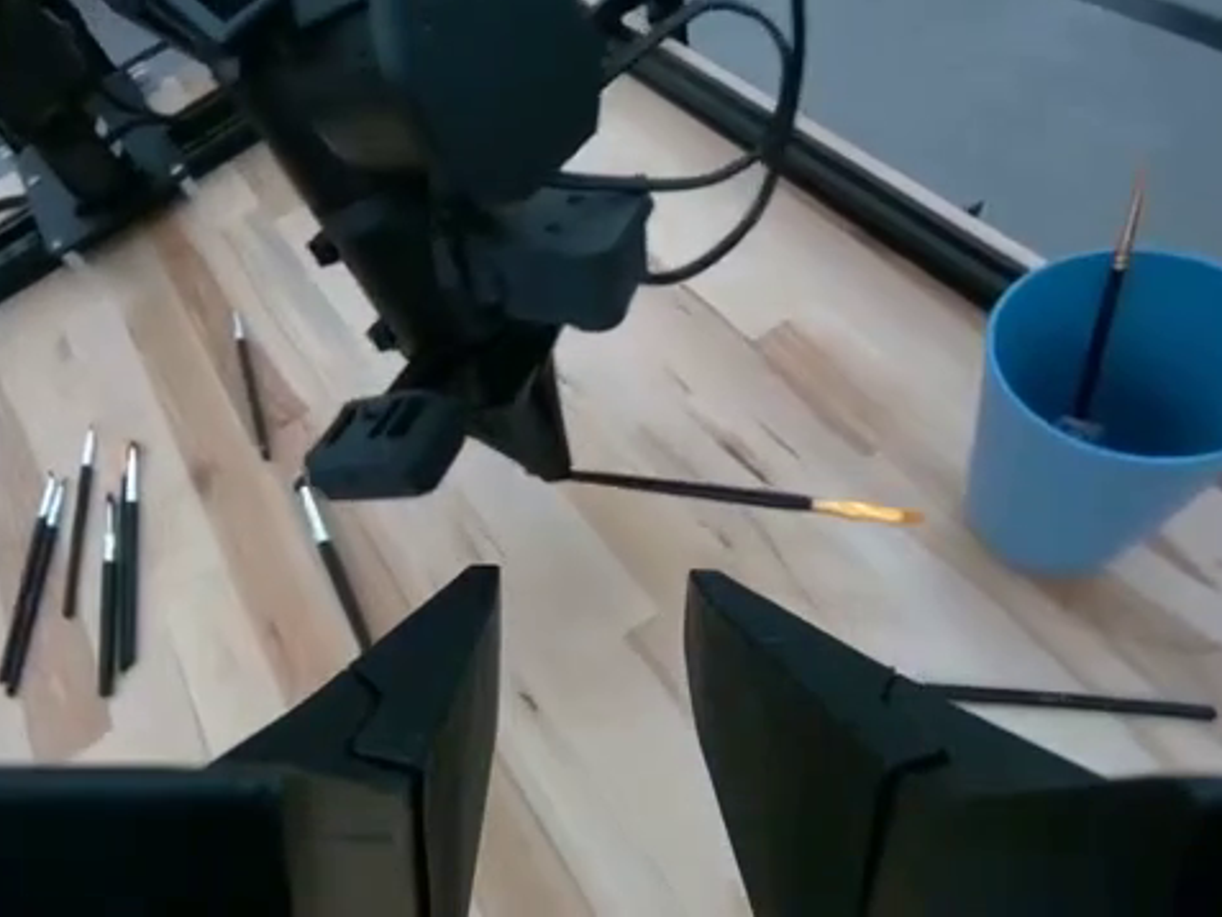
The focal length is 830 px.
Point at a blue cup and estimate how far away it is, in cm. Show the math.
Pixel: (1207, 365)
Opposite edges: (1021, 279), (1190, 498)
Size in the image = sqrt((1190 - 1021)^2 + (498 - 279)^2) = 277 px
True size: about 8.8 cm
Depth = focal length * true size / size in the image = 830 * 8.8 / 277 = 26.4 cm
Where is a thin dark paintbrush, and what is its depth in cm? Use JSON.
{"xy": [34, 544], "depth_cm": 50.5}
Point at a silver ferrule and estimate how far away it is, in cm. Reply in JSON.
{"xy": [313, 521], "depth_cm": 46.3}
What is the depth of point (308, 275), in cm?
57.7
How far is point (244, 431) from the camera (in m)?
0.52
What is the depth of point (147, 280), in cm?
62.2
